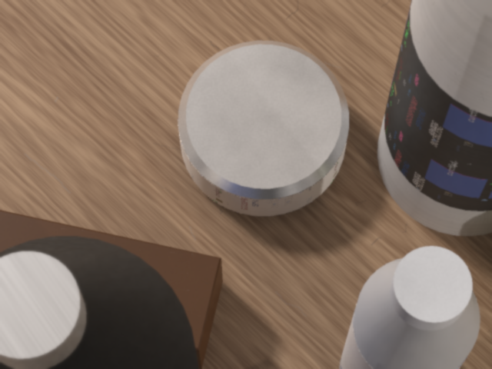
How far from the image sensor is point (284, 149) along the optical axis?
69.5 cm

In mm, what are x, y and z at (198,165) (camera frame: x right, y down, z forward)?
(-23, -9, 695)

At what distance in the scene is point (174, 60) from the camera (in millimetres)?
750

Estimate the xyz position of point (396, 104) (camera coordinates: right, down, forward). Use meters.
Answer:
(0.068, -0.036, 0.646)

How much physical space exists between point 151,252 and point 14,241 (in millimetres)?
65

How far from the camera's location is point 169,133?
0.736 meters

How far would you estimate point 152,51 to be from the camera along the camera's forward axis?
75.1 cm

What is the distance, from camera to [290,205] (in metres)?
0.707

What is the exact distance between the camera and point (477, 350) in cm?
69.8

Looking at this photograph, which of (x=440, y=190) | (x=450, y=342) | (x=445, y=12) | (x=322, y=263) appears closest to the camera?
(x=445, y=12)

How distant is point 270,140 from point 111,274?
266 millimetres

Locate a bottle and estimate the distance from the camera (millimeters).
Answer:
(414, 314), 535 millimeters

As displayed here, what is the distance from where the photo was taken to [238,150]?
27.37 inches

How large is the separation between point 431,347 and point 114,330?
0.182 m

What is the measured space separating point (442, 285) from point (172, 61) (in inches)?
10.26

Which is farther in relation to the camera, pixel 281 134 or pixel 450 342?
pixel 281 134

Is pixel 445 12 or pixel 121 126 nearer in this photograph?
pixel 445 12

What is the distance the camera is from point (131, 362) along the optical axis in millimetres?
426
